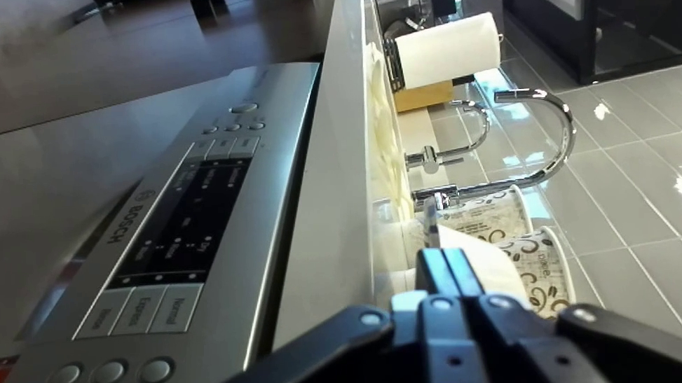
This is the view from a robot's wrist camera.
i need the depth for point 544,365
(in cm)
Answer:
9.3
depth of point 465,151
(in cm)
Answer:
138.9
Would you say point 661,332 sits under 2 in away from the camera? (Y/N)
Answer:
N
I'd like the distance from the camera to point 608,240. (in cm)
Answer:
107.7
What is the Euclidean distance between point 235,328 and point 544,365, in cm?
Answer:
13.2
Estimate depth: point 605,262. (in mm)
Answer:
1026
